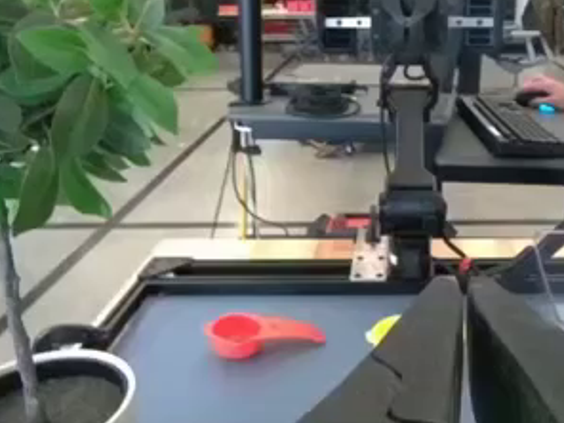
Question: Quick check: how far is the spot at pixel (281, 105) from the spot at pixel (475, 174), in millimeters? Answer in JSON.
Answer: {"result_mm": 386}

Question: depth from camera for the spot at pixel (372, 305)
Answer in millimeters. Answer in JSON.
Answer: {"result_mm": 780}

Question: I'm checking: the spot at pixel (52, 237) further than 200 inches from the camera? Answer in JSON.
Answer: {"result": false}

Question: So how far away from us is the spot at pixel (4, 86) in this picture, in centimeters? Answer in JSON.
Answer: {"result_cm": 31.9}

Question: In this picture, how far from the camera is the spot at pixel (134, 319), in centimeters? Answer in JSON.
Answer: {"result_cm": 80.9}

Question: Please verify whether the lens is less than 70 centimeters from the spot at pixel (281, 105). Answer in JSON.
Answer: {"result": false}

